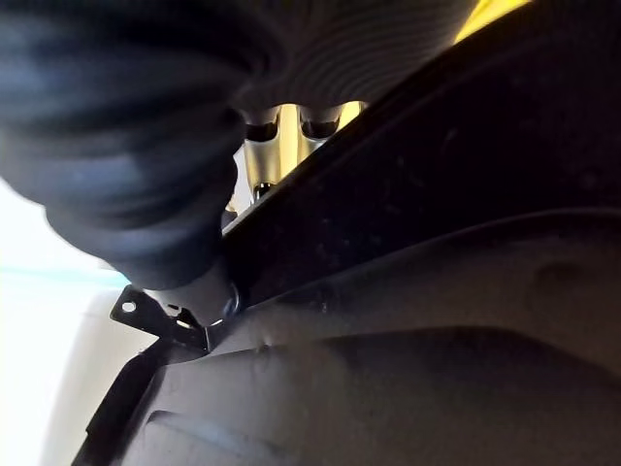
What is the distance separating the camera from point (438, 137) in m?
0.07

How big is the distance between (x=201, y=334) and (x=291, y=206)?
0.10 metres

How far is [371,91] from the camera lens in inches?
2.89

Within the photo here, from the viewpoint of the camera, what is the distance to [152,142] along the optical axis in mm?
55

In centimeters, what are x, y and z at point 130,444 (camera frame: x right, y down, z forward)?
(-10.1, 12.0, 18.7)

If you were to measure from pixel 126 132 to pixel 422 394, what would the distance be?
0.264ft

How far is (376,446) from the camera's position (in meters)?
0.07

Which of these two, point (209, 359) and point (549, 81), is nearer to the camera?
point (549, 81)

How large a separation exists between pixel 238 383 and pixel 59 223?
0.279 ft

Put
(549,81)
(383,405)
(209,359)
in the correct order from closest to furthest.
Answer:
(549,81) → (383,405) → (209,359)

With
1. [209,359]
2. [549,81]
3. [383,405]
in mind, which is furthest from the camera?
[209,359]

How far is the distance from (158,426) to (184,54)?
0.564ft

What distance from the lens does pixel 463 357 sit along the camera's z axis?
0.07 metres

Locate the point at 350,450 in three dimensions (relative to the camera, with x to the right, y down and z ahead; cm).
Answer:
(1.4, 5.3, 8.0)

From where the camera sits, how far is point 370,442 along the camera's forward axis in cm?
7.6

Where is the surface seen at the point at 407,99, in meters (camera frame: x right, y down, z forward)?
(0.023, -0.031, 0.065)

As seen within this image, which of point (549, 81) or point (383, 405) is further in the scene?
point (383, 405)

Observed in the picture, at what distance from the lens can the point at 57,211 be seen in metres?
0.06

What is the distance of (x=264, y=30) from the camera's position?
0.05 metres

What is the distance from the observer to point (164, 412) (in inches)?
6.28

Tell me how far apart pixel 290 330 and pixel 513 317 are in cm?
6.6

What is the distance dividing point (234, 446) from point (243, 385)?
0.78 inches

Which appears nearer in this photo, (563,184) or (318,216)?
(563,184)
